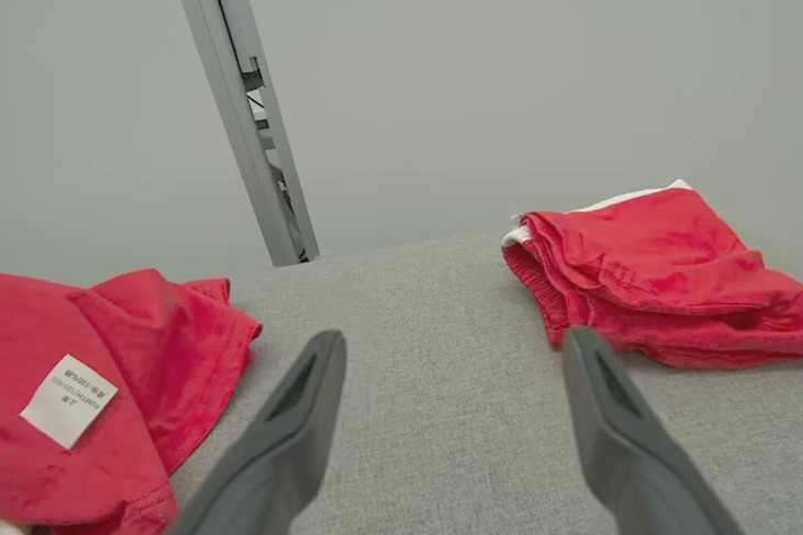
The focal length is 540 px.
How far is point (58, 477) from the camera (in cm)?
20.7
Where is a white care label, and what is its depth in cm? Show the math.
Position in the image: (70, 398)
Edges: (42, 382), (93, 420)
Apparent size = √((93 − 42)² + (420 − 382)²) = 64 px
Physical size ≈ 2.7 cm
Depth = focal length × physical size ÷ apparent size = 540 × 2.7 ÷ 64 = 22.8 cm
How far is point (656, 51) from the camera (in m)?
0.693
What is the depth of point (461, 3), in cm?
64.3
